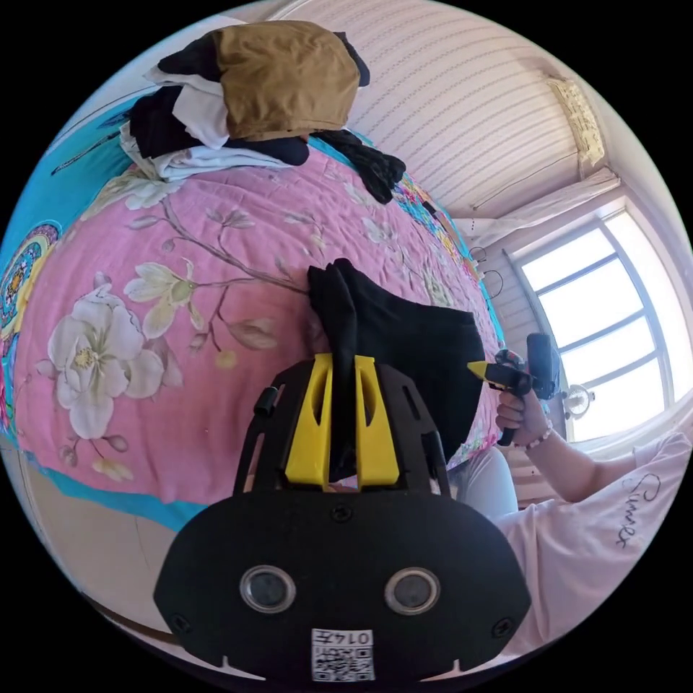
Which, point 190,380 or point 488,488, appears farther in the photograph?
point 488,488

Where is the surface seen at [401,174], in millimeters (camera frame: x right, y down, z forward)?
(265, -927, 785)

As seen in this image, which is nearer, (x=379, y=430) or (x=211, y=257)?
(x=379, y=430)

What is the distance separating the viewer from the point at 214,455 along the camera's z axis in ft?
0.524

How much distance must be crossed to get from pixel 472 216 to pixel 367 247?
2.371 m

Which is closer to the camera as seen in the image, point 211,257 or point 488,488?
point 211,257

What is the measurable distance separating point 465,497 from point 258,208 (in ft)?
3.124

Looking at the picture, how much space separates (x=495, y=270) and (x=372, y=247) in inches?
90.34

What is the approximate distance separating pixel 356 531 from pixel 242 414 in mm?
182

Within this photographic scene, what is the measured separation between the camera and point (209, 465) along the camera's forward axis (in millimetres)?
155

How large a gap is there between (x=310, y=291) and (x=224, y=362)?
0.147 m

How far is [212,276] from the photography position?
0.192 m

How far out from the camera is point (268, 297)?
0.235m

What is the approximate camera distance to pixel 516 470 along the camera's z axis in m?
1.292

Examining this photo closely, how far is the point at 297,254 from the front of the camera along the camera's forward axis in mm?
279

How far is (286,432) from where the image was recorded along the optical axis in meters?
0.073

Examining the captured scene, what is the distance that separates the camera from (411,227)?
0.700 meters

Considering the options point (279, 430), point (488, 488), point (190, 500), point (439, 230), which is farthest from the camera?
point (439, 230)

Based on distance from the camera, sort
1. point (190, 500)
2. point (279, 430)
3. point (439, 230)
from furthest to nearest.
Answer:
point (439, 230) > point (190, 500) > point (279, 430)

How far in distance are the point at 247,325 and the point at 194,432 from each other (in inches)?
4.96

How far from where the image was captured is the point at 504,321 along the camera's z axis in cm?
178.2

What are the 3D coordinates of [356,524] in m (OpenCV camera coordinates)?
(0.002, 0.045, 0.043)

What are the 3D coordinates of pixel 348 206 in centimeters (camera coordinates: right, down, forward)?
(-0.3, -38.0, 44.5)
